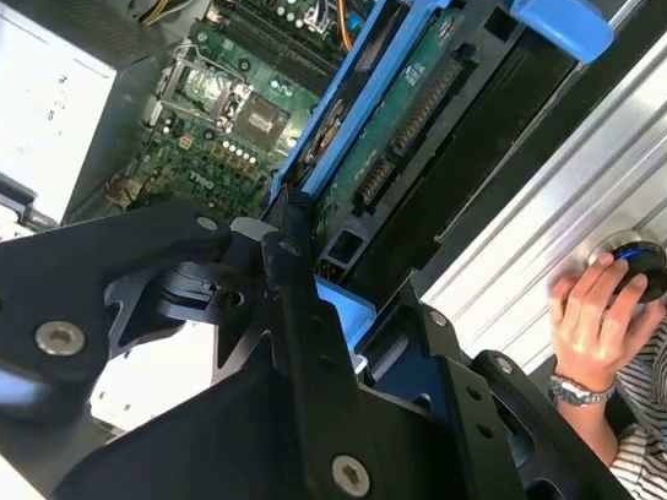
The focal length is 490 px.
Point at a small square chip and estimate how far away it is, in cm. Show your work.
Position in the image: (262, 121)
Opposite edges: (241, 110), (280, 134)
Apparent size = √((280 − 241)² + (134 − 110)²) = 46 px
Real size ≈ 4.2 cm
Depth = focal length × real size / apparent size = 490 × 4.2 / 46 = 44.7 cm
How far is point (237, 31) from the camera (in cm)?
41.3
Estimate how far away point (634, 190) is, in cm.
48.7
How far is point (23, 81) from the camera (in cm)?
31.2
